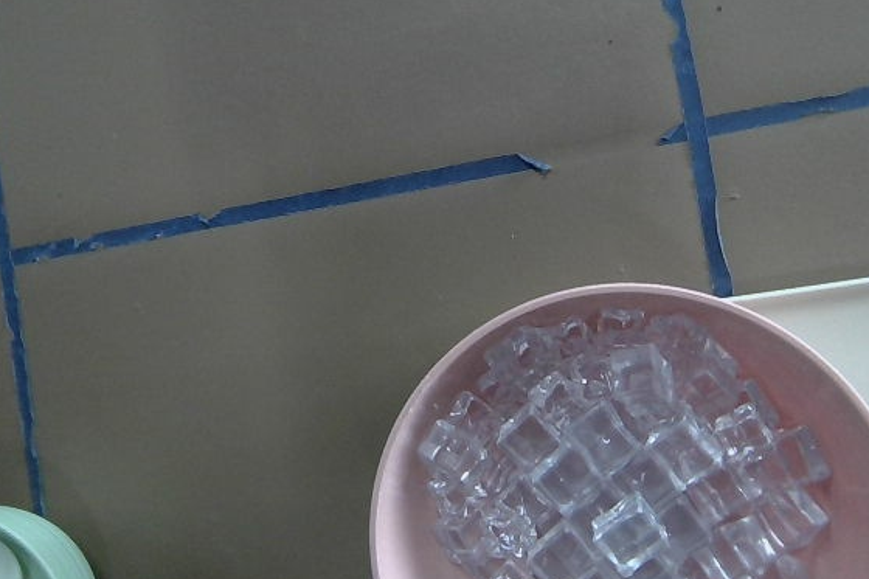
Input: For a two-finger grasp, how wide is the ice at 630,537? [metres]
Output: 0.027 metres
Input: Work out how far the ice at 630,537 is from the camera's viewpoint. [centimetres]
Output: 30.4 centimetres
